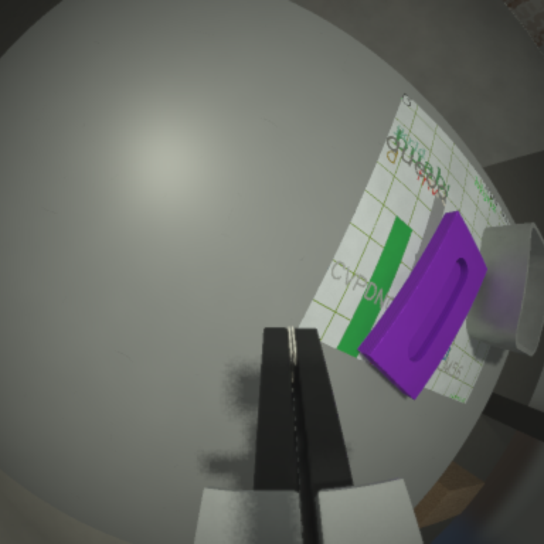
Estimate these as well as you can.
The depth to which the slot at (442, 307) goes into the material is 1 centimeter.
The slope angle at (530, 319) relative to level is 90 degrees.
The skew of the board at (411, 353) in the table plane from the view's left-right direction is 47 degrees.
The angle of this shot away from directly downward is 14 degrees.
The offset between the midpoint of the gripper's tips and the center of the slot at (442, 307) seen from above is 15 centimeters.
